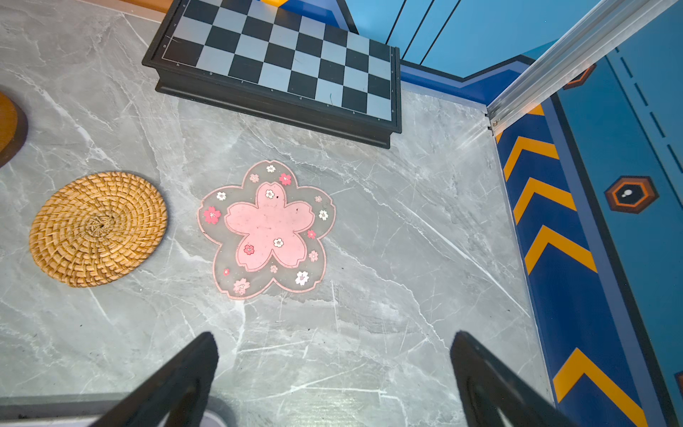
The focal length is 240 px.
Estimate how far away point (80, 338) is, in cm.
20.5
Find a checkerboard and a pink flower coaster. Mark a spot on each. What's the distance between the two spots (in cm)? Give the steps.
Checkerboard: pixel (245, 40), depth ≈ 31.2 cm
Pink flower coaster: pixel (266, 220), depth ≈ 27.7 cm
Gap across the image ≈ 22.0 cm
Depth gap = 31.2 - 27.7 = 3.5 cm
Straight-line distance = √(gap across the image² + depth gap²) = √(22.0² + 3.5²) = 22.3 cm
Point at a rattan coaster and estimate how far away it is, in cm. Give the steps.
Location: (98, 228)
Edge pixels: (66, 186), (130, 271)
Size in the image = √((130 - 66)² + (271 - 186)²) = 106 px
Real size ≈ 10.6 cm
Distance = focal length × real size / size in the image = 240 × 10.6 / 106 = 24.0 cm
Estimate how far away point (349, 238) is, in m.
0.296
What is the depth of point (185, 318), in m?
0.228
